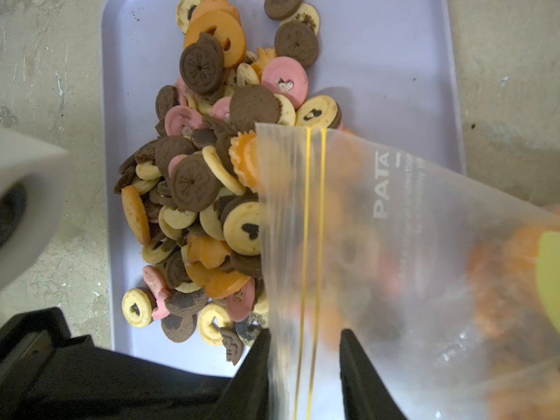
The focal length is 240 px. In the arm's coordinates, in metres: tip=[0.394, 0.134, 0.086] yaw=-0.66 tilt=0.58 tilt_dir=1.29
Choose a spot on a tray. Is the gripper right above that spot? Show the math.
Tray: pixel (385, 64)
Where the gripper would land: (331, 293)
Offset right in the picture: about 0.037 m
Offset up in the picture: about 0.145 m
Picture right, in the arm's axes = (cos(yaw), sin(yaw)) = (cos(-0.66), sin(-0.66)) = (0.790, -0.613)
Picture up, in the arm's axes = (-sin(yaw), cos(yaw)) = (0.613, 0.790)
Move = offset right * picture right + offset up * picture up = 0.037 * (0.790, -0.613) + 0.145 * (0.613, 0.790) = (0.118, 0.092) m
Target = tip + move = (0.394, 0.134) + (0.118, 0.092) = (0.512, 0.226) m
Distance to move = sqrt(0.118^2 + 0.092^2) = 0.150 m
Lined up (within 0.02 m)? 0.150 >= 0.02, so no
